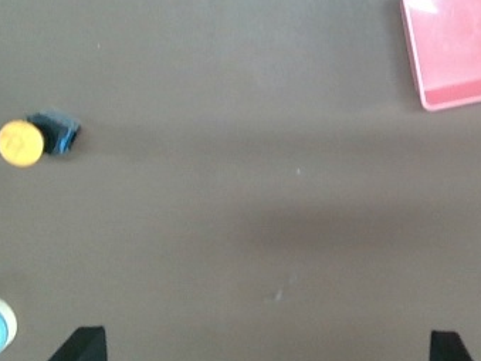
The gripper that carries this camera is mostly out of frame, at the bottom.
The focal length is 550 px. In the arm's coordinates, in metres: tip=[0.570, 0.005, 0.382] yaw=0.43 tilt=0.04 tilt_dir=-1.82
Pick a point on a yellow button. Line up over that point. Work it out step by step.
Yellow button: pixel (20, 142)
Where the gripper would land: (305, 146)
Gap right in the image ≈ -0.244 m
Gap up in the image ≈ 0.017 m
Image right, in the arm's axes = (cos(yaw), sin(yaw)) = (cos(0.43), sin(0.43)) = (0.909, 0.417)
Image up, in the arm's axes = (-sin(yaw), cos(yaw)) = (-0.417, 0.909)
Move = gap right × image right + gap up × image up = -0.244 × (0.909, 0.417) + 0.017 × (-0.417, 0.909) = (-0.229, -0.086) m
New position = tip + move = (0.570, 0.005) + (-0.229, -0.086) = (0.341, -0.081) m
Length of the move = √((-0.229)² + (-0.086)²) = 0.245 m
Lined up before moving (within 0.02 m)? 0.245 ≥ 0.02, so no
